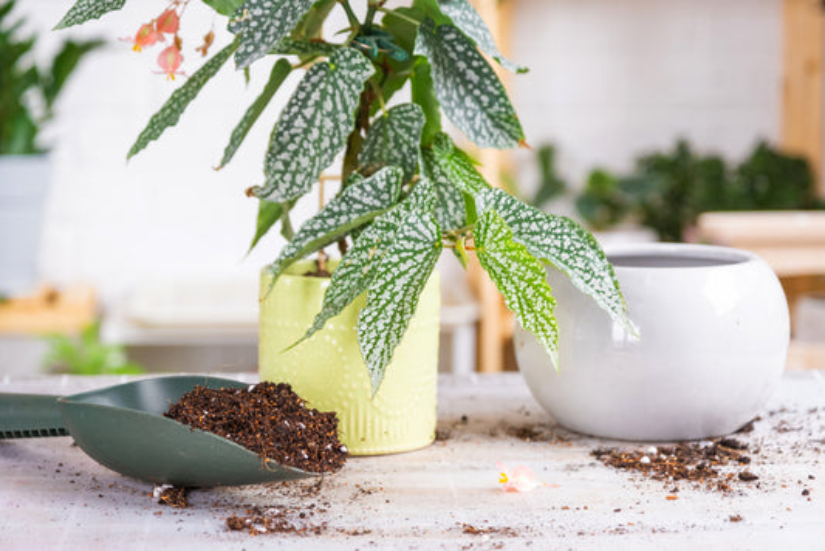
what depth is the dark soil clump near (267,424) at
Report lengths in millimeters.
roughly 947 mm

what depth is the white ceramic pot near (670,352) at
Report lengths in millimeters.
roughly 1026 mm

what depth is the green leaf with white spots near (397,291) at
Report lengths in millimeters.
roughly 949 mm

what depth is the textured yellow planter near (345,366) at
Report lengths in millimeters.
roughly 1048 mm

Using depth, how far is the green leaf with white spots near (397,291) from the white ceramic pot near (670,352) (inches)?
roughly 8.0 in

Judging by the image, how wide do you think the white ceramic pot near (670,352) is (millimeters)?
roughly 183 mm

